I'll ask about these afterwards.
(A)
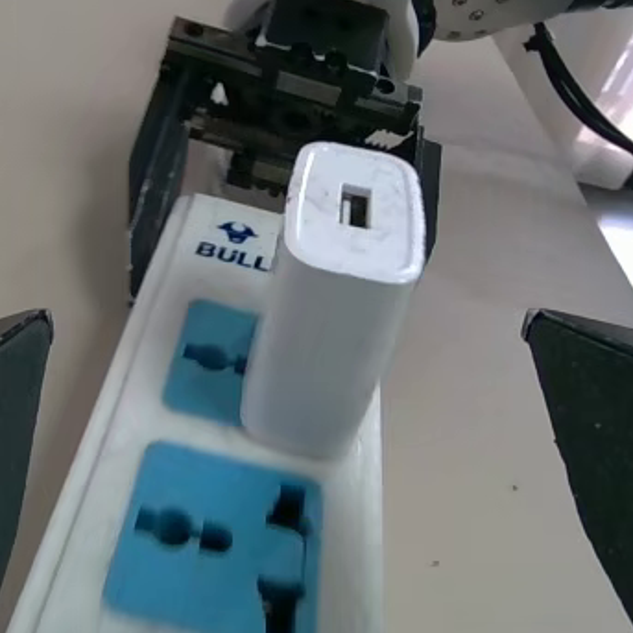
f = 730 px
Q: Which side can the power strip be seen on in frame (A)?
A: left
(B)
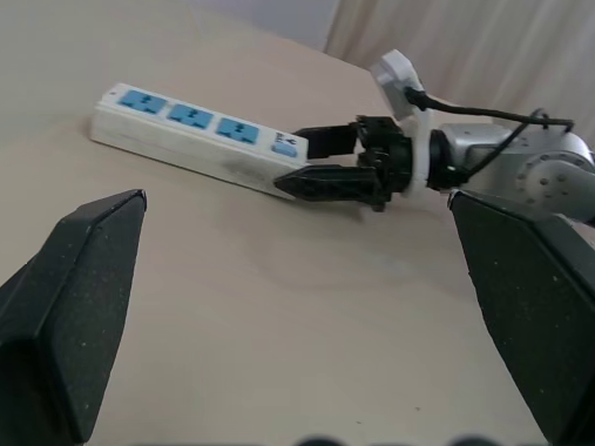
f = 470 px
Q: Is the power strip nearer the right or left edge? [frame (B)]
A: left
